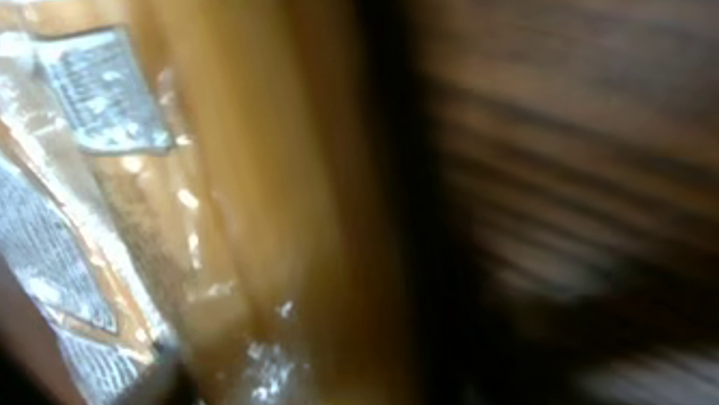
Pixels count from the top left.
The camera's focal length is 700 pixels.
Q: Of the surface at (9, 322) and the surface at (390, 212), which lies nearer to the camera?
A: The surface at (390, 212).
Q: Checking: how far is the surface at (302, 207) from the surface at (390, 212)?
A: 13 millimeters.
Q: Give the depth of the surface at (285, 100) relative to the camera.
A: 67 millimeters.
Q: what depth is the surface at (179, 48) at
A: 64 millimeters.
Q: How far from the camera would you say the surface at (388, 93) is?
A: 78 millimeters.
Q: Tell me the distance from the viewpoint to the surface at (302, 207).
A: 73 millimeters.
